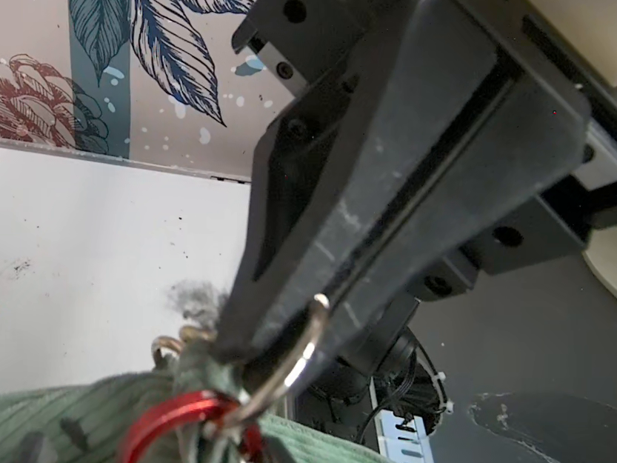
Tell me the distance between the camera and the point at (92,148). In metres, please.
Answer: ~0.715 metres
What's the camera-distance offset of the point at (615,415) beyond the point at (258,213), in metres?
Answer: ~0.486 metres
What's farther from the viewpoint: the point at (346,167) or the point at (535,452)?
Answer: the point at (535,452)
